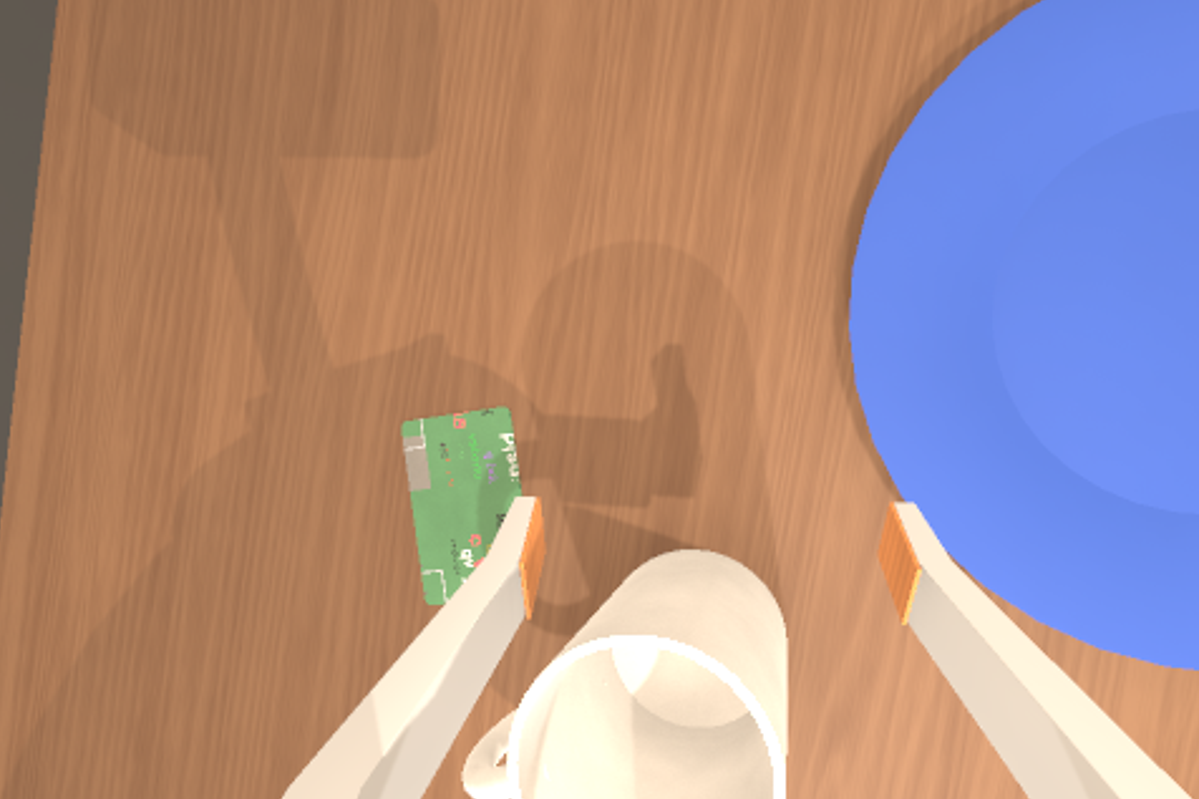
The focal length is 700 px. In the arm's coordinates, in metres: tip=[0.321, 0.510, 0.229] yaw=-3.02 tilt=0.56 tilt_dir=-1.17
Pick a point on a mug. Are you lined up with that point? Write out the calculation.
Mug: pixel (653, 727)
Going straight down, the gripper lands at: (752, 459)
Gap right in the picture ≈ -0.039 m
Gap up in the picture ≈ -0.112 m
Picture right, in the arm's axes = (cos(yaw), sin(yaw)) = (cos(-3.02), sin(-3.02)) = (-0.993, -0.121)
Picture up, in the arm's axes = (-sin(yaw), cos(yaw)) = (0.121, -0.993)
Move = gap right * picture right + gap up * picture up = -0.039 * (-0.993, -0.121) + (-0.112) * (0.121, -0.993) = (0.025, 0.116) m
New position = tip + move = (0.321, 0.510) + (0.025, 0.116) = (0.346, 0.626) m
Distance to move = sqrt(0.025^2 + 0.116^2) = 0.119 m
Lined up (within 0.02 m)? 0.119 >= 0.02, so no
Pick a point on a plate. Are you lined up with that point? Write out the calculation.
Plate: pixel (1190, 311)
Going straight down, the gripper lands at: (752, 459)
Gap right in the picture ≈ 0.162 m
Gap up in the picture ≈ 0.060 m
Picture right, in the arm's axes = (cos(yaw), sin(yaw)) = (cos(-3.02), sin(-3.02)) = (-0.993, -0.121)
Picture up, in the arm's axes = (-sin(yaw), cos(yaw)) = (0.121, -0.993)
Move = gap right * picture right + gap up * picture up = 0.162 * (-0.993, -0.121) + 0.060 * (0.121, -0.993) = (-0.154, -0.079) m
New position = tip + move = (0.321, 0.510) + (-0.154, -0.079) = (0.167, 0.431) m
Distance to move = sqrt((-0.154)^2 + (-0.079)^2) = 0.173 m
Lined up (within 0.02 m)? 0.173 >= 0.02, so no
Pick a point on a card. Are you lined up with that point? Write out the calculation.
Card: pixel (459, 492)
Going straight down, the gripper lands at: (752, 459)
Gap right in the picture ≈ -0.133 m
Gap up in the picture ≈ -0.019 m
Picture right, in the arm's axes = (cos(yaw), sin(yaw)) = (cos(-3.02), sin(-3.02)) = (-0.993, -0.121)
Picture up, in the arm's axes = (-sin(yaw), cos(yaw)) = (0.121, -0.993)
Move = gap right * picture right + gap up * picture up = -0.133 * (-0.993, -0.121) + (-0.019) * (0.121, -0.993) = (0.130, 0.035) m
New position = tip + move = (0.321, 0.510) + (0.130, 0.035) = (0.451, 0.545) m
Distance to move = sqrt(0.130^2 + 0.035^2) = 0.135 m
Lined up (within 0.02 m)? 0.135 >= 0.02, so no
